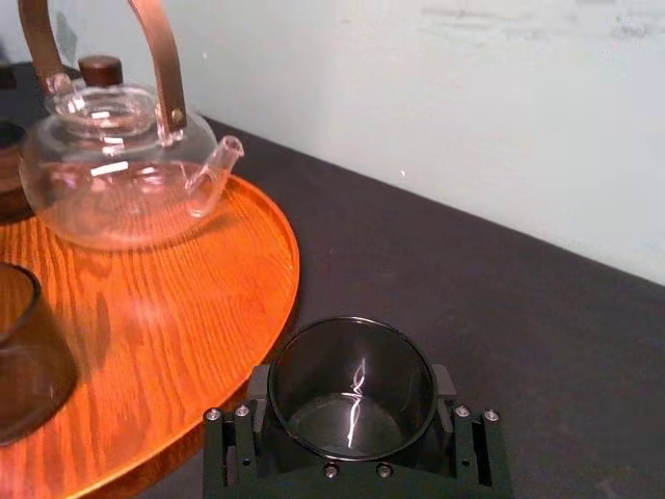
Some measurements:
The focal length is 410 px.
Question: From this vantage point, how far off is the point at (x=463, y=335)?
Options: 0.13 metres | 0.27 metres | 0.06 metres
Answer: 0.27 metres

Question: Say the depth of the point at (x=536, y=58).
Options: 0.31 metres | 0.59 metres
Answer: 0.31 metres

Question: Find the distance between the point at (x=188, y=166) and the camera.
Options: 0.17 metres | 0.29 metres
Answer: 0.29 metres

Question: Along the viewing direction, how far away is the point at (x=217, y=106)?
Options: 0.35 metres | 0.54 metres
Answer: 0.54 metres

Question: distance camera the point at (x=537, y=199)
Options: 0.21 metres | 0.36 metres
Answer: 0.36 metres

